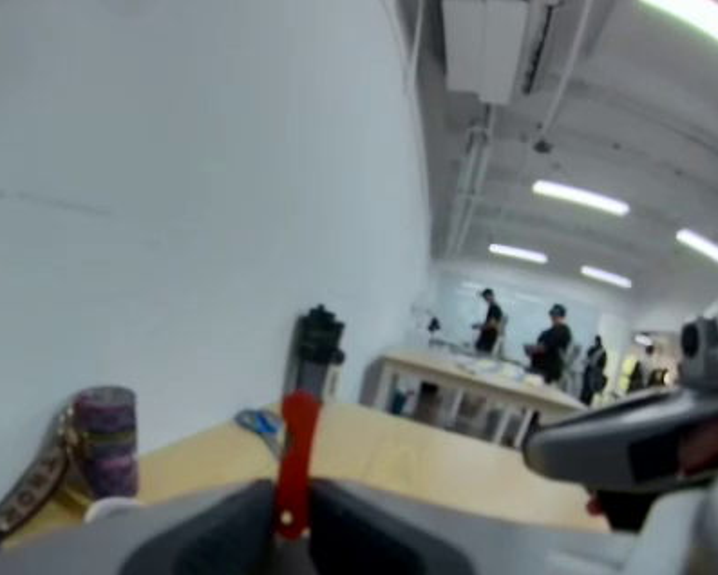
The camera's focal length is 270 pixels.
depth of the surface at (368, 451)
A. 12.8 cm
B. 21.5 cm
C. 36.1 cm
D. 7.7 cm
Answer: C. 36.1 cm
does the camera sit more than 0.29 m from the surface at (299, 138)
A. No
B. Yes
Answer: B. Yes
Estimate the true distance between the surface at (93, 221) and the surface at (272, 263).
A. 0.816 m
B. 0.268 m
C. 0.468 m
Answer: B. 0.268 m
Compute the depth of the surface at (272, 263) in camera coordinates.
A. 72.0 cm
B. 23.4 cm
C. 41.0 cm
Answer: C. 41.0 cm
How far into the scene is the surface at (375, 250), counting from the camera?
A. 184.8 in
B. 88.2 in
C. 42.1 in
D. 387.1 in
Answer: C. 42.1 in
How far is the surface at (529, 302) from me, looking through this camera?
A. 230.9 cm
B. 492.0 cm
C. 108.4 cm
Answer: B. 492.0 cm
